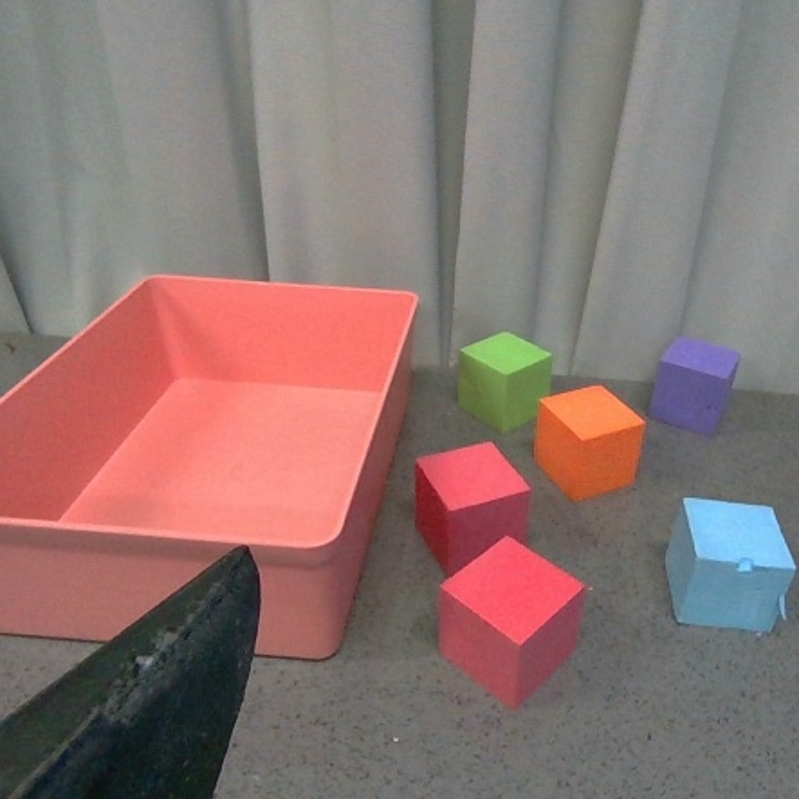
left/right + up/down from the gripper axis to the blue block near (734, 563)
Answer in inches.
5.4 in right, 8.3 in down.
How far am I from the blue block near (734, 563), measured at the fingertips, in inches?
Approx. 14.1 in.
